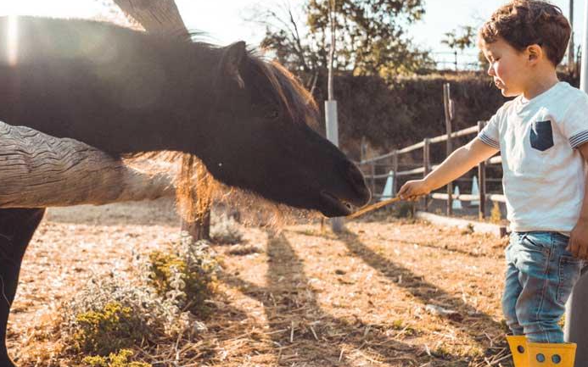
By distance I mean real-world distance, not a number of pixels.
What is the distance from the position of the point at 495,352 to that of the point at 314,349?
3.19 ft

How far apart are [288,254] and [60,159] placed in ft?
16.5

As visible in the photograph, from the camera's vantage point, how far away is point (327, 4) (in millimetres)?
17058

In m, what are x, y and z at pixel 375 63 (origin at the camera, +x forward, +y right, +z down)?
(18.87, 2.63, -3.90)

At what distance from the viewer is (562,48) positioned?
2.22 meters

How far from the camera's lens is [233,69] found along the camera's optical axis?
2.63 meters

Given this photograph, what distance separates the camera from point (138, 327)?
10.6ft

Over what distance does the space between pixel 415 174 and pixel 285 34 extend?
358 inches

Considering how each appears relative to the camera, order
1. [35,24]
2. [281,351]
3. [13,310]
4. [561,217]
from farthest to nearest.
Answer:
[13,310], [281,351], [35,24], [561,217]

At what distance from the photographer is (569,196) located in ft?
7.02

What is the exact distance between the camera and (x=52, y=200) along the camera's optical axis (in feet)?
6.49

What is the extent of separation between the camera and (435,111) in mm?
23074

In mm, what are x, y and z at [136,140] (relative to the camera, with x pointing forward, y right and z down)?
(2654, -748, -205)

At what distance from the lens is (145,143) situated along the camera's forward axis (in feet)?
8.83

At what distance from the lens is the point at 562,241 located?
83.7 inches

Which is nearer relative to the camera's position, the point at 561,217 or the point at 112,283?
the point at 561,217

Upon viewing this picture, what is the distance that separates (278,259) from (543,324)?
14.8ft

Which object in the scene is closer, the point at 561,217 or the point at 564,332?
the point at 561,217

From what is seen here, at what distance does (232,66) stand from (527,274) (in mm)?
1504

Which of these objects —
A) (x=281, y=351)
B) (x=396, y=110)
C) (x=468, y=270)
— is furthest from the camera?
(x=396, y=110)

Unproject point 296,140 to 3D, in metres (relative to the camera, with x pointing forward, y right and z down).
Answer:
(2.74, 0.01, -0.21)

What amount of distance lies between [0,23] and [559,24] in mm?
2475
